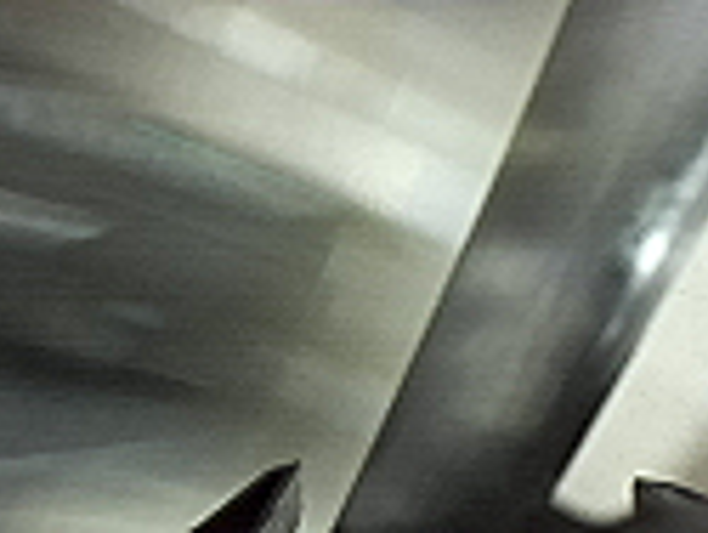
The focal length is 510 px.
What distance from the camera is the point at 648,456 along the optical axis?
748mm

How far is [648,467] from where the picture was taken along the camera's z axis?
74.8cm

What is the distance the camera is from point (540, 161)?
0.221m

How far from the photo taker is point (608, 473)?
2.611 ft

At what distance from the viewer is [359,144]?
8.44 inches

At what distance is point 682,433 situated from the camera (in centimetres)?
69.6
